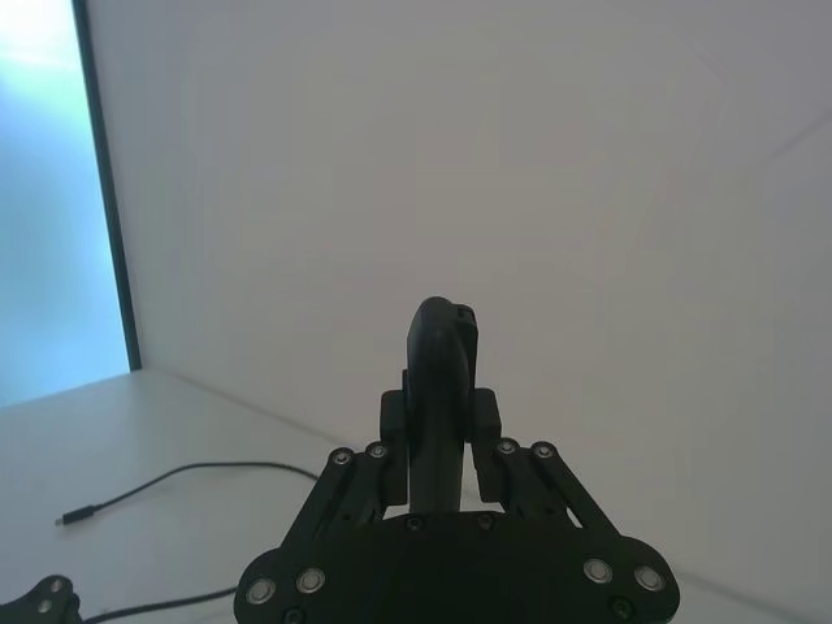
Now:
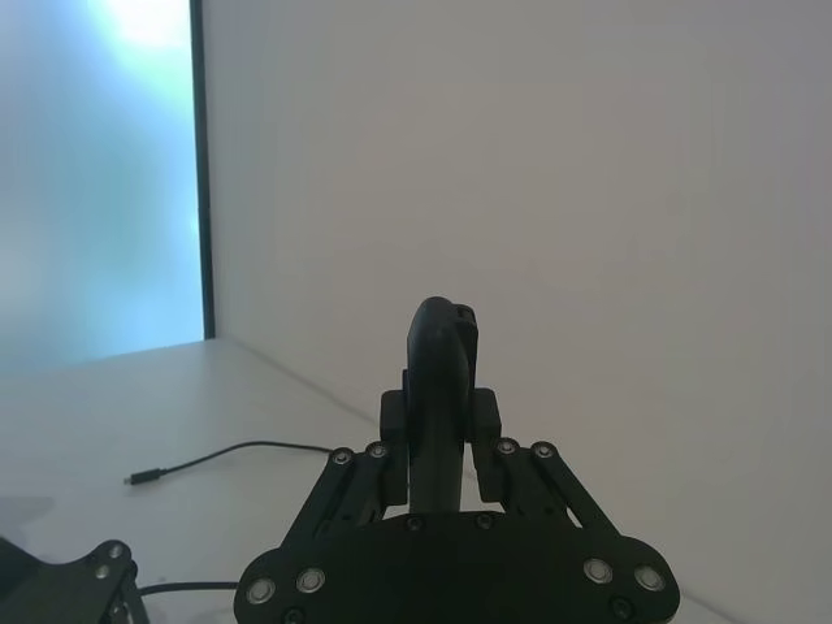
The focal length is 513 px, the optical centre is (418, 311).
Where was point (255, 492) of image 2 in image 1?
[195, 513]
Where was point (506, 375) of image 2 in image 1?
hidden
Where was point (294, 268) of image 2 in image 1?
[216, 291]
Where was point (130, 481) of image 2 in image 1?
[62, 522]
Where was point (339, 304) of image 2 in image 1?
[265, 322]
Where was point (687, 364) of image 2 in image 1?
[577, 344]
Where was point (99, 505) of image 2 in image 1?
[30, 550]
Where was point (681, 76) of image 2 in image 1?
[545, 93]
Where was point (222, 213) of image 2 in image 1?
[137, 242]
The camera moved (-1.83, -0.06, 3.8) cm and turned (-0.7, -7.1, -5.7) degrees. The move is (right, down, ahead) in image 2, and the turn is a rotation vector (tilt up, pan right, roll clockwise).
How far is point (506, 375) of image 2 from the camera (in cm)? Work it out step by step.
Same point in image 1: hidden, so can't triangulate
Estimated depth ≈ 55.3 cm
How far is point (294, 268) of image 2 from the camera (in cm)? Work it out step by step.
Same point in image 1: (216, 291)
Lens distortion: small
Corrected for the turn = (216, 291) rotated by (0.7, 7.1, 5.7) degrees = (289, 270)
Shift in x = 289 - 294 = -5 px, too small to triangulate
Estimated depth ≈ 82.3 cm
